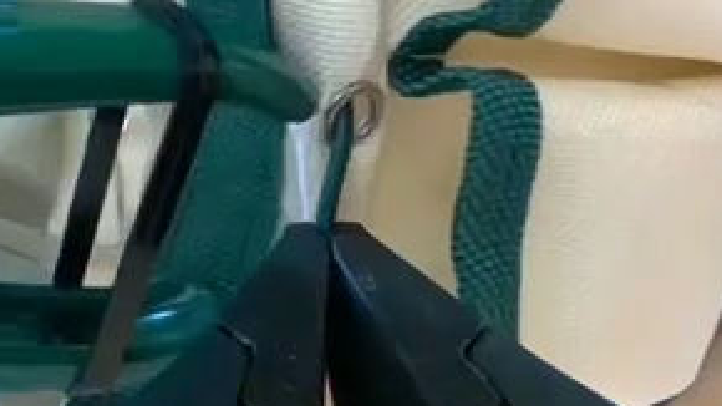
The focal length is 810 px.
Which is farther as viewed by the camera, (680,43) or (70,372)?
(680,43)

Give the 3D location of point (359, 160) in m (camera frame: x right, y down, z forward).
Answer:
(-0.001, -0.006, 0.111)

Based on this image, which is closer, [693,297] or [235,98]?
[235,98]

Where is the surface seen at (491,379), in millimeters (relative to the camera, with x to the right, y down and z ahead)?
(10, 14, 68)

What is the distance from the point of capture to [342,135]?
10.8 cm

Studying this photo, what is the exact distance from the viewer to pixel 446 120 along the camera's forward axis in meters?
0.117

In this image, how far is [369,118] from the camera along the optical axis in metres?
0.109

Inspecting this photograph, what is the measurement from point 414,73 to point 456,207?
21 millimetres

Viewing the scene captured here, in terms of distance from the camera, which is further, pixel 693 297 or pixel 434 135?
pixel 693 297

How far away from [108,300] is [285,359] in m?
0.043

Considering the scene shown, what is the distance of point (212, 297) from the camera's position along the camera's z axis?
0.397ft

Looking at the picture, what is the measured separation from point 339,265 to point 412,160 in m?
0.030

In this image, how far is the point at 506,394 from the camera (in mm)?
66

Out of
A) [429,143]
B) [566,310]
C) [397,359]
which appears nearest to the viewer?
[397,359]

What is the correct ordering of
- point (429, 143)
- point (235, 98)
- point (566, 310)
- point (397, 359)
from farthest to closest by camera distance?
1. point (566, 310)
2. point (429, 143)
3. point (235, 98)
4. point (397, 359)

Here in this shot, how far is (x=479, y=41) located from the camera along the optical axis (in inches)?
4.58

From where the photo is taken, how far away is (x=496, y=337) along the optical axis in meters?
0.076

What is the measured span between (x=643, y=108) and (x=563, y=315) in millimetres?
35

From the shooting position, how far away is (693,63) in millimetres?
133

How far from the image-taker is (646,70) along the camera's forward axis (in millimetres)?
129

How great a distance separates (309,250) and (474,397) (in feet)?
0.115

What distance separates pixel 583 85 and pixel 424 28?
0.095 feet

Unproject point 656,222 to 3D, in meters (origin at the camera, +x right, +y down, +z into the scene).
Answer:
(0.047, 0.003, 0.138)
